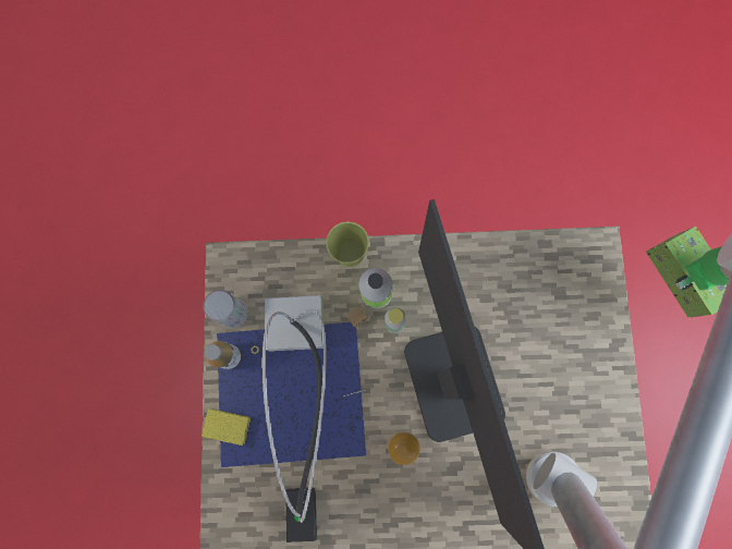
Please report the distance between the lens and the spot at pixel (476,28). Reply in plain English.

The camera is 2.16 meters from the spot at pixel (476,28).

distance camera the bottle at (394,319)
Reply in plain English.

Depth: 1.22 meters.

Please tell me the depth of the spot at pixel (462,366) as seen from the camera. Reply in plain English.

Estimated at 1.03 meters.

What's the depth to the box at (674,267)? Reply in plain English.

1.15 meters, roughly.

Say the depth of the sponge at (227,426). Reply in plain English.

The depth is 1.27 meters.

The can at (226,308) or the spot at pixel (454,380): which one is farther away from the camera? Reply in plain English.

the can at (226,308)

